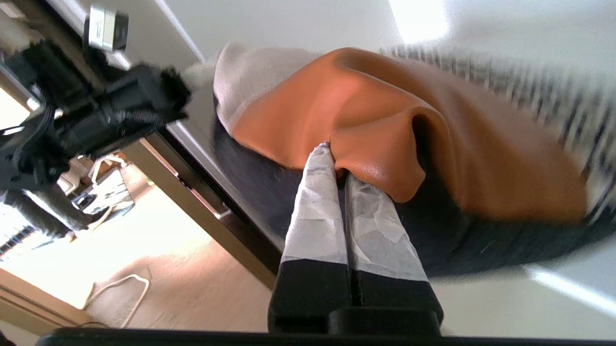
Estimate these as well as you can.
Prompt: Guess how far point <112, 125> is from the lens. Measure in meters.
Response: 0.369 m

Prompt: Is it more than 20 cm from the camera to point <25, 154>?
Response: yep

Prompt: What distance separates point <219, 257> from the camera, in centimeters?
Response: 131.3 cm

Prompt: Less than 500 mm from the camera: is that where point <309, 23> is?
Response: nope

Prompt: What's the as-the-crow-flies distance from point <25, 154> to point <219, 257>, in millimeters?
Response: 1040 mm

